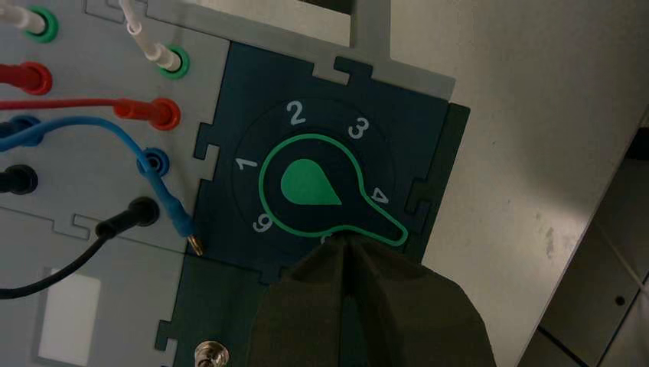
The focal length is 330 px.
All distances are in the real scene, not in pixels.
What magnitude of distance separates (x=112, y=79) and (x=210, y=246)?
8.5 centimetres

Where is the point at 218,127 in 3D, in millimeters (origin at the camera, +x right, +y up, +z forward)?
(-46, 25, 146)

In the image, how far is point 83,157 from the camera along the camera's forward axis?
148 millimetres

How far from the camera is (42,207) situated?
0.151 meters

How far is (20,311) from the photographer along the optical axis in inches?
6.32

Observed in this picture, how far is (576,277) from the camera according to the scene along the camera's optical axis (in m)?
0.352

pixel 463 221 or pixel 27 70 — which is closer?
pixel 27 70

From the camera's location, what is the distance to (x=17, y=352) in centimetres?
16.4

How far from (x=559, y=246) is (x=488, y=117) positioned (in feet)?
0.379

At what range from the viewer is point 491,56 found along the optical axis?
8.94 inches

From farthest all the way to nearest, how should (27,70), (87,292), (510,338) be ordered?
(510,338) → (87,292) → (27,70)

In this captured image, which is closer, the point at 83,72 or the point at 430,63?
the point at 83,72

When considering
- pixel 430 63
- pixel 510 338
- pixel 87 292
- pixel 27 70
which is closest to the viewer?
pixel 27 70

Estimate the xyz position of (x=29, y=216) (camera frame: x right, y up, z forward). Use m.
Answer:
(-0.136, -0.015, 0.152)

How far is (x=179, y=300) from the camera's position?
0.523 ft

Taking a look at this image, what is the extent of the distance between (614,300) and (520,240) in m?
0.208

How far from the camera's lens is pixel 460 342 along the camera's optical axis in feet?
0.227

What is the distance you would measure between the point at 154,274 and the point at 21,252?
2.48 inches

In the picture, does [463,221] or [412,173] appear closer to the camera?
[412,173]

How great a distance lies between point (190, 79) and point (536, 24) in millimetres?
228

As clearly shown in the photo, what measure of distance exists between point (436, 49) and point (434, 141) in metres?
0.110

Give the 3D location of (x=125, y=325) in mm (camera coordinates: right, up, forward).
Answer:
(-97, -70, 162)

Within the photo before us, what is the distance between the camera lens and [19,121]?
0.463 feet
